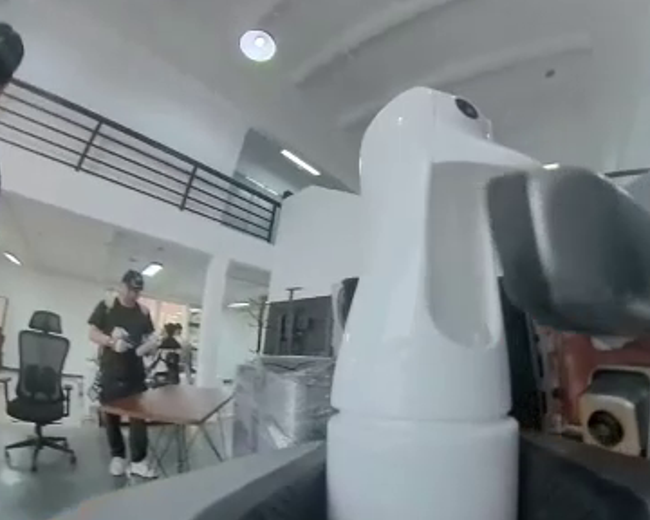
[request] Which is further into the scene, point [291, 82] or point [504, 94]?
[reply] My answer is point [291, 82].
